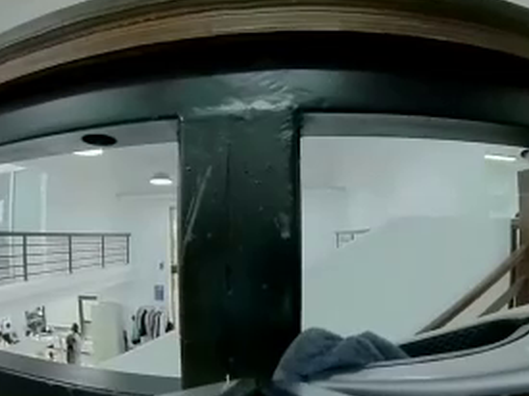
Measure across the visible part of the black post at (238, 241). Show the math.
True span ≈ 5.1 cm
Edges: (178, 242), (298, 241)
Span in the image = √((298 - 178)² + (242 - 241)²) = 120 px
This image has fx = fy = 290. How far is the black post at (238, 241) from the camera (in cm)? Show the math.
Depth = focal length · true span / span in the image = 290 · 5.1 / 120 = 12.3 cm
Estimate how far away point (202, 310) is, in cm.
12.5
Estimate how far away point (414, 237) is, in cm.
154.2
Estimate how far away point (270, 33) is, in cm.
11.0
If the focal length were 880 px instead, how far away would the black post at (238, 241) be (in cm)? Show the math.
Depth = focal length · true span / span in the image = 880 · 5.1 / 120 = 37.4 cm
